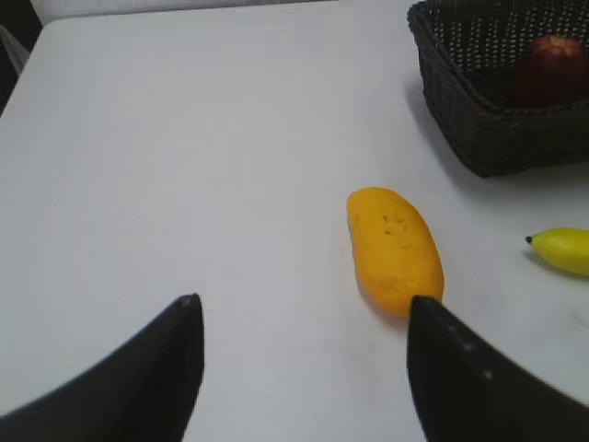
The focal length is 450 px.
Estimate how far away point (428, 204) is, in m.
0.452
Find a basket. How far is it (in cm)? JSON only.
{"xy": [479, 129], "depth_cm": 42.2}
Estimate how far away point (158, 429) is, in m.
0.088
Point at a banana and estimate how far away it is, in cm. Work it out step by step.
Location: (563, 250)
Endpoints: (557, 227), (557, 269)
Apparent size = 269 - 227 = 42 px
Physical size ≈ 3.6 cm
Distance from the camera = focal length * physical size / apparent size = 450 * 3.6 / 42 = 38.6 cm
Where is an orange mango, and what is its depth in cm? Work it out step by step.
Location: (395, 250)
Endpoints: (354, 259), (434, 242)
Apparent size = sqrt((434 - 354)^2 + (259 - 242)^2) = 82 px
Physical size ≈ 6.7 cm
Distance from the camera = focal length * physical size / apparent size = 450 * 6.7 / 82 = 36.8 cm
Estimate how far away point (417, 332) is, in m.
0.110
